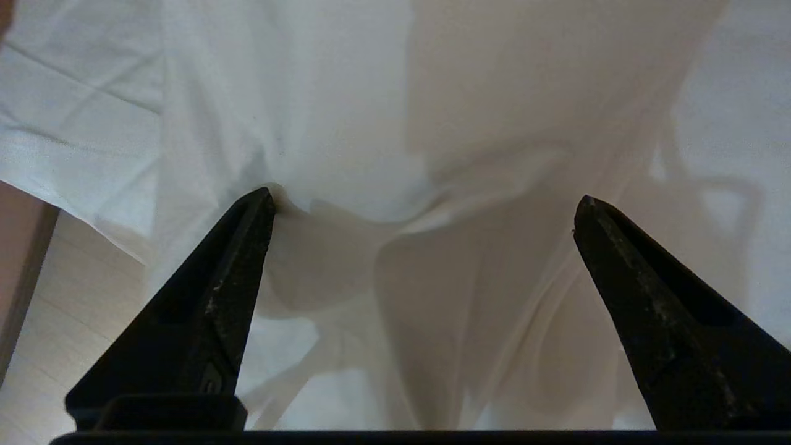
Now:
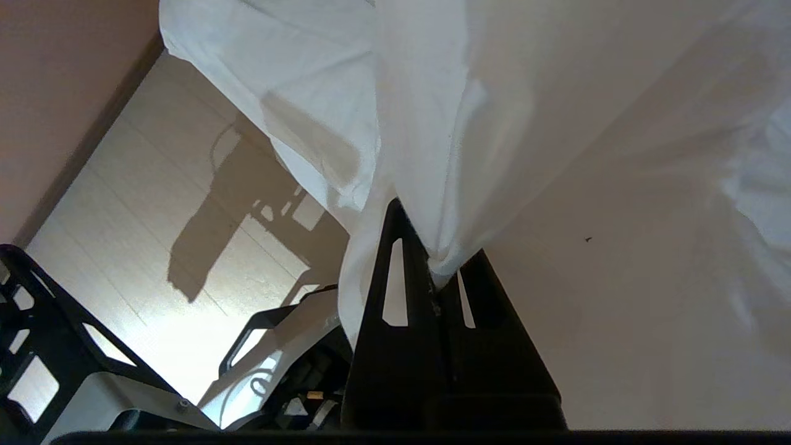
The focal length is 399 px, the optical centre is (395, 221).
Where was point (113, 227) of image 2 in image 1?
[84, 342]
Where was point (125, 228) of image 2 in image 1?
[95, 341]
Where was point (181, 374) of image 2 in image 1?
out of view
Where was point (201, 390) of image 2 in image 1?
out of view
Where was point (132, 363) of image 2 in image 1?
out of view
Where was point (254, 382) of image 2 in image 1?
out of view
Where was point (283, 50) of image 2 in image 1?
[91, 176]
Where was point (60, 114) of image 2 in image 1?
out of view
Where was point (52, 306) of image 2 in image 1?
out of view
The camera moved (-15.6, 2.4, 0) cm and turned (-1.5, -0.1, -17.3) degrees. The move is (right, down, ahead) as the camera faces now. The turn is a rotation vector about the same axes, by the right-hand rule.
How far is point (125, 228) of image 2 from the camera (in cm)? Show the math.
In image 1: (95, 341)
Lens distortion: small
Without the rotation = (95, 341) rotated by (1.5, 0.1, 17.3) degrees = (77, 236)
Shift in x = 77 - 125 = -48 px
Pixels from centre = 77 - 395 = -318 px
Depth = (focal length × move right - pixels from centre × move ahead) / shift = (399 × (-15.6) - (-318) × 0) / (-48) = (-6224.4 - 0) / (-48) = -6224.4 / (-48) = 129.7 cm
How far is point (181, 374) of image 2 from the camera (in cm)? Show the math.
In image 1: out of view, so can't triangulate
Depth by eye ≈ 113.8 cm
